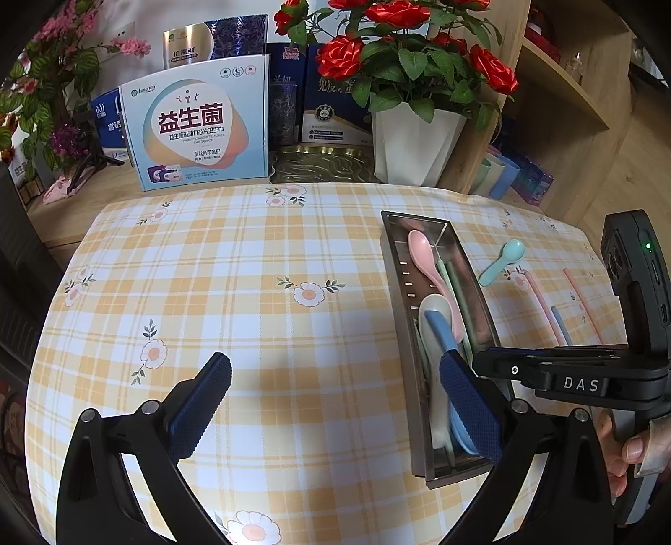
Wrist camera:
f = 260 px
**What's the camera depth reading for the point at (x=157, y=312), in inches? Digits only.**
8.6

**depth of the point at (x=542, y=337)
In inches, please. Digits only.**
10.0

**Depth estimate for the point at (x=137, y=305), please. In inches, please. Digits only.**
8.6

